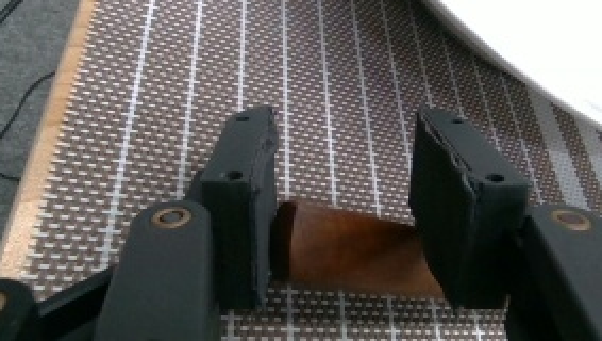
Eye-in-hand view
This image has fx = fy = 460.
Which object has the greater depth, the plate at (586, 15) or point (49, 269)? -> the plate at (586, 15)
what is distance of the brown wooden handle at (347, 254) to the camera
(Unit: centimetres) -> approx. 9.0cm
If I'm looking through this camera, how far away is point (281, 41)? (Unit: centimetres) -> approx. 13.5cm
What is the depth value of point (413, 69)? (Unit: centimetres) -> approx. 15.4cm
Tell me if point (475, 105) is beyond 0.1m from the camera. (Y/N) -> Y
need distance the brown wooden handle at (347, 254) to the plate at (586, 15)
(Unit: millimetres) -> approx. 195mm
